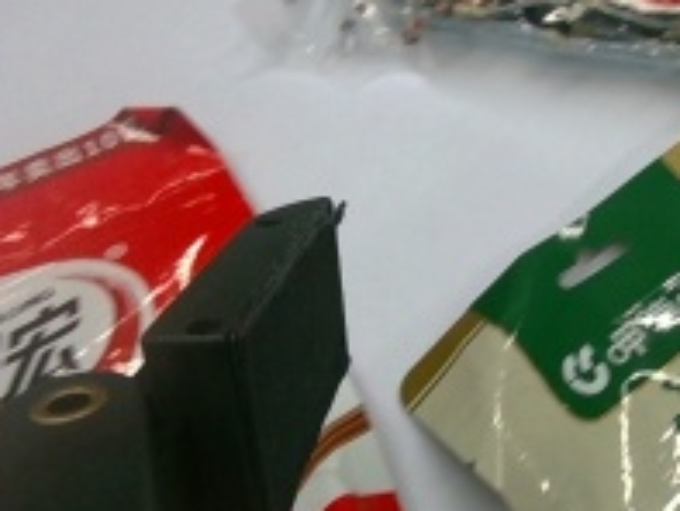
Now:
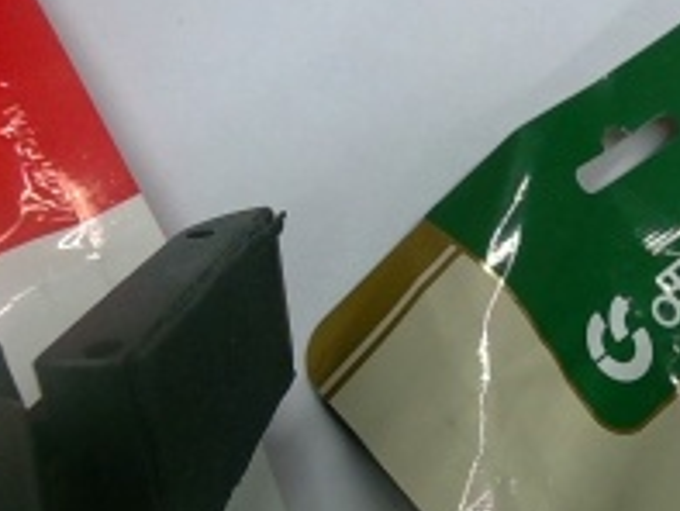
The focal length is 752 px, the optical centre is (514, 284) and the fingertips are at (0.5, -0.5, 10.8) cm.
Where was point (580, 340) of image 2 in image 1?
[559, 370]
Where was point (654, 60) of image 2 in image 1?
[609, 206]
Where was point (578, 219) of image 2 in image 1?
[560, 303]
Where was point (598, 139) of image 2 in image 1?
[574, 256]
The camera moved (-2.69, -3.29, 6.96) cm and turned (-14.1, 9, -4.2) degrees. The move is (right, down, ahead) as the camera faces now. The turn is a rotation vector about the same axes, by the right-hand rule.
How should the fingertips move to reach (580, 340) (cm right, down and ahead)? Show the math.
Match in image 1: (559, 370)
Lens distortion: small
With the camera's turn undone = (559, 370) rotated by (14.1, -9, 4.2) degrees = (440, 182)
Shift in y = 182 − 340 = -158 px
Pixels from centre = 182 − 284 = -102 px
Depth = (focal length × move down − pixels from centre × move ahead) ÷ shift = (752 × (-3.29) − (-102) × 6.96) ÷ (-158) = (-2474.08 − (-709.92)) ÷ (-158) = -1764.16 ÷ (-158) = 11.2 cm
Right of the camera = (x − centre x) × depth ÷ focal length = (580 − 514) × 11.2 ÷ 752 = 1.0 cm
Down from the camera = (y − centre y) × depth ÷ focal length = (340 − 284) × 11.2 ÷ 752 = 0.8 cm
From the fingertips = (right, down, depth) − fingertips = (1.0, 0.8, 11.2) − (0.5, -0.5, 10.8) = (0.5, 1.3, 0.4) cm
Between the fingers? maybe
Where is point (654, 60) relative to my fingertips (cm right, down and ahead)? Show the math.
Match in image 1: (609, 206)
Lens distortion: small
With the camera's turn undone = (609, 206) rotated by (14.1, -9, 4.2) degrees = (505, 15)
Shift in x = 505 − 654 = -149 px
Pixels from centre = 505 − 514 = -9 px
Depth = (focal length × move right − pixels from centre × move ahead) ÷ shift = (752 × (-2.69) − (-9) × 6.96) ÷ (-149) = (-2022.88 − (-62.64)) ÷ (-149) = -1960.24 ÷ (-149) = 13.2 cm
Right of the camera = (x − centre x) × depth ÷ focal length = (654 − 514) × 13.2 ÷ 752 = 2.5 cm
Down from the camera = (y − centre y) × depth ÷ focal length = (60 − 284) × 13.2 ÷ 752 = -3.9 cm
From the fingertips = (right, down, depth) − fingertips = (2.5, -3.9, 13.2) − (0.5, -0.5, 10.8) = (2.0, -3.4, 2.4) cm
Between the fingers? no
